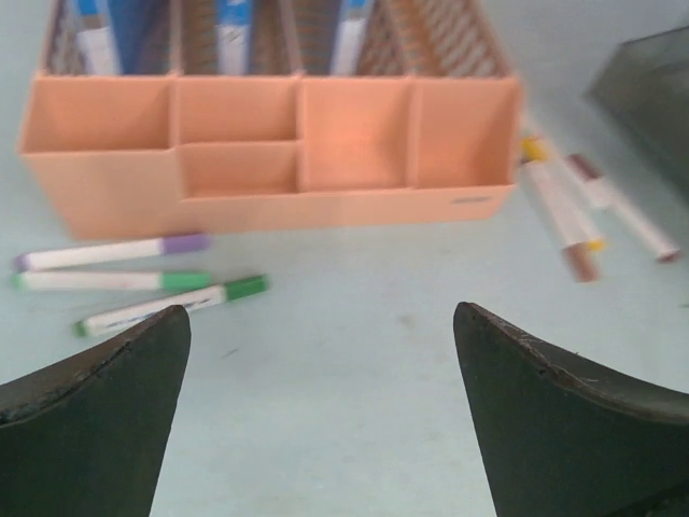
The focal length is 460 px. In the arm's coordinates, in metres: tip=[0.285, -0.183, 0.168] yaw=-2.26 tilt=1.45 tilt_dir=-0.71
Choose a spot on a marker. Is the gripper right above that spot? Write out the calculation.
Marker: at (243, 290)
Spot straight below the gripper: (282, 426)
Gap right in the picture ≈ -0.030 m
Gap up in the picture ≈ 0.087 m
Picture right, in the arm's axes = (cos(yaw), sin(yaw)) = (cos(-2.26), sin(-2.26)) = (-0.636, -0.772)
Picture up, in the arm's axes = (-sin(yaw), cos(yaw)) = (0.772, -0.636)
Move = gap right × picture right + gap up × picture up = -0.030 × (-0.636, -0.772) + 0.087 × (0.772, -0.636) = (0.086, -0.032) m
New position = tip + move = (0.285, -0.183) + (0.086, -0.032) = (0.371, -0.215) m
Length of the move = √(0.086² + (-0.032)²) = 0.092 m
Lined up (within 0.02 m)? 0.092 ≥ 0.02, so no
